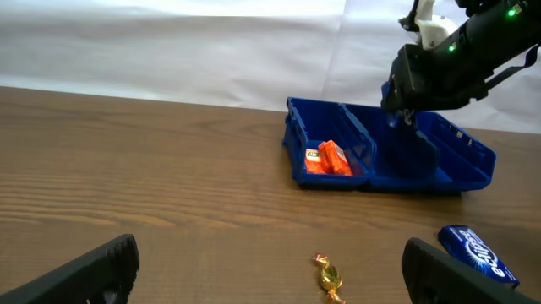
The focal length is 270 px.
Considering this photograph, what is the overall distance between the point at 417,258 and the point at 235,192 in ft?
0.998

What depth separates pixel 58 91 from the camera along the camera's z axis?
56.2 centimetres

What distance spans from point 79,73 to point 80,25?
9.5 centimetres

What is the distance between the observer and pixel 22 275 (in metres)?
0.240

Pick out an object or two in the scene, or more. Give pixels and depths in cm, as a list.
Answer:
- tray (473, 160): 42.5 cm
- loose mint box (478, 253): 30.1 cm

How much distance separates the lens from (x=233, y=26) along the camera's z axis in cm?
51.8

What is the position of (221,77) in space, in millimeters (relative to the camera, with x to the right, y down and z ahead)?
(-90, -157, 569)

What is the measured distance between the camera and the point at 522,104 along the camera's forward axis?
2.209 ft

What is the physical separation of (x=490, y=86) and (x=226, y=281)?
367 mm

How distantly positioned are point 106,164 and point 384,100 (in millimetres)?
412

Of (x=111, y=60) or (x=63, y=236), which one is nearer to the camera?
(x=63, y=236)

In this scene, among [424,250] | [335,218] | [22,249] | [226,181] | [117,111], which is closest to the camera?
[424,250]

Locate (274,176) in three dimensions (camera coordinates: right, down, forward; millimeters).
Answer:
(15, 35, 416)

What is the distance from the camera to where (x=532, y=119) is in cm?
70.3

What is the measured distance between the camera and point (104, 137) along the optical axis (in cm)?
44.2

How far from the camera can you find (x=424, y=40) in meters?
0.330

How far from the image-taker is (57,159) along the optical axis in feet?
1.249

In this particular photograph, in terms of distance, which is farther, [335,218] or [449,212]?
[449,212]
